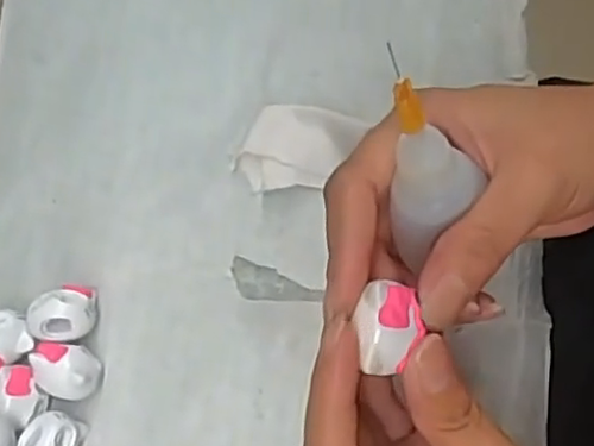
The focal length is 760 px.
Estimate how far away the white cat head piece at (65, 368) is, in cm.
29.7
